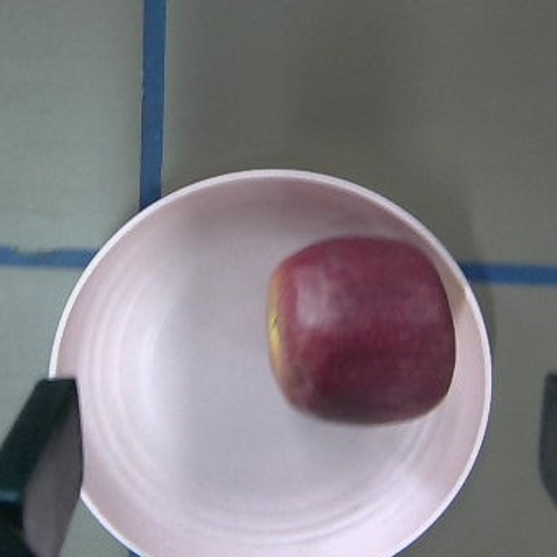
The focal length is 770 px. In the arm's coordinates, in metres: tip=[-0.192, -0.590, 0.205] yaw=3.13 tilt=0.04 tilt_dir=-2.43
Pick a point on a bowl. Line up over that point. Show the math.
Bowl: pixel (245, 493)
Where the gripper would land: (274, 218)
Gap right in the picture ≈ -0.015 m
Gap up in the picture ≈ -0.138 m
Picture right, in the arm's axes = (cos(yaw), sin(yaw)) = (cos(3.13), sin(3.13)) = (-1.000, 0.012)
Picture up, in the arm's axes = (-sin(yaw), cos(yaw)) = (-0.012, -1.000)
Move = gap right * picture right + gap up * picture up = -0.015 * (-1.000, 0.012) + (-0.138) * (-0.012, -1.000) = (0.017, 0.138) m
Target = tip + move = (-0.192, -0.590) + (0.017, 0.138) = (-0.175, -0.452) m
Length of the move = sqrt(0.017^2 + 0.138^2) = 0.139 m
Lined up before moving (within 0.02 m)? 0.139 >= 0.02, so no
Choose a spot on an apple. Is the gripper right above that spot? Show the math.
Apple: pixel (362, 332)
Where the gripper would land: (274, 218)
Gap right in the picture ≈ 0.029 m
Gap up in the picture ≈ -0.030 m
Picture right, in the arm's axes = (cos(yaw), sin(yaw)) = (cos(3.13), sin(3.13)) = (-1.000, 0.012)
Picture up, in the arm's axes = (-sin(yaw), cos(yaw)) = (-0.012, -1.000)
Move = gap right * picture right + gap up * picture up = 0.029 * (-1.000, 0.012) + (-0.030) * (-0.012, -1.000) = (-0.029, 0.030) m
Target = tip + move = (-0.192, -0.590) + (-0.029, 0.030) = (-0.221, -0.560) m
Length of the move = sqrt((-0.029)^2 + 0.030^2) = 0.042 m
Lined up (within 0.02 m)? 0.042 >= 0.02, so no
